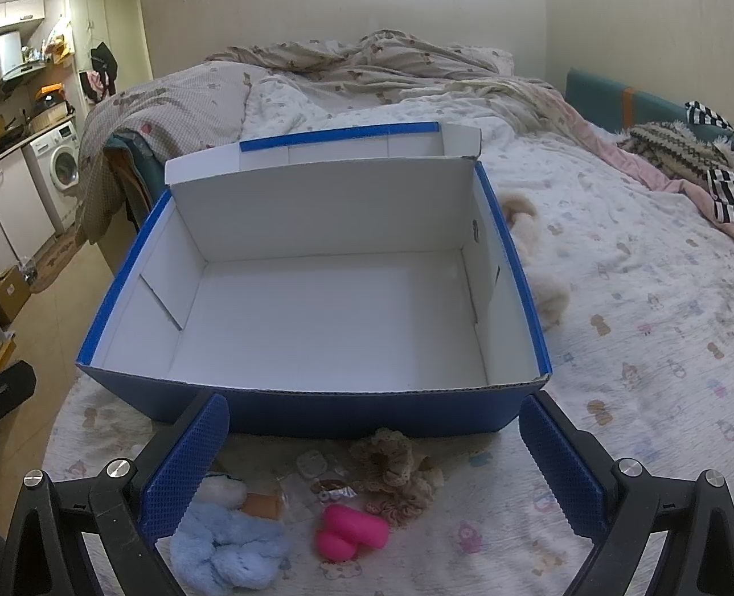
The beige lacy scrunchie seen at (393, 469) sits 22 cm from the camera.
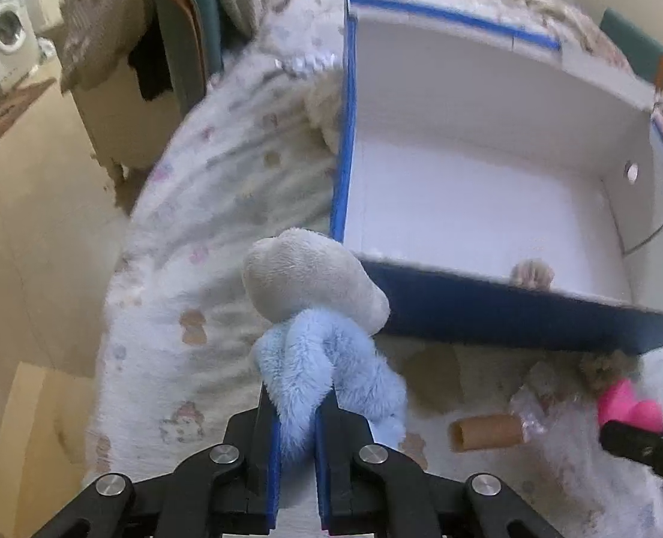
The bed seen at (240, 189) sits 34 cm from the camera.
